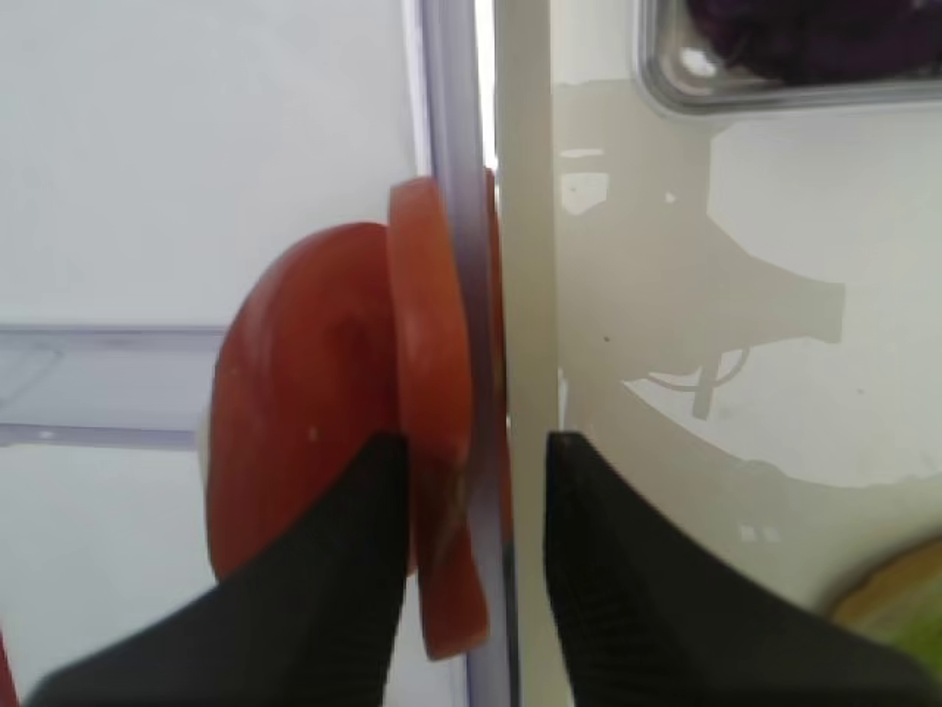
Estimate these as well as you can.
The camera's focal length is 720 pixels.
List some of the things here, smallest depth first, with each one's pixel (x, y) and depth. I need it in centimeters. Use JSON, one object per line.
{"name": "purple eggplant", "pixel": [789, 41], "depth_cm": 11.6}
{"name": "clear plastic container", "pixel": [677, 71], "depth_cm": 14.8}
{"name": "clear plastic container", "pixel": [156, 156], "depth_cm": 18.2}

